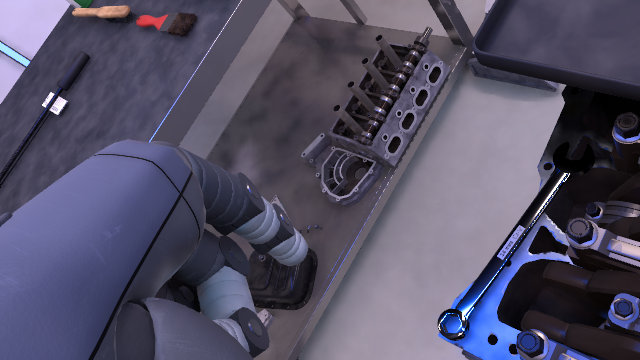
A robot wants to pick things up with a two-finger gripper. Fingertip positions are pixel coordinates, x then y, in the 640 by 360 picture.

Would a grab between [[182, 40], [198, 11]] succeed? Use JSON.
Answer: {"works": false, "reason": "off_balance"}

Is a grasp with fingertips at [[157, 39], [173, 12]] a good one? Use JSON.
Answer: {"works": true}

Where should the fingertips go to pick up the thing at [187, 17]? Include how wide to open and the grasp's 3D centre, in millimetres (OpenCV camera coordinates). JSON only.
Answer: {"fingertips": [[158, 39], [177, 11]], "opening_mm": 76, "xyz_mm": [-336, -342, 1224]}

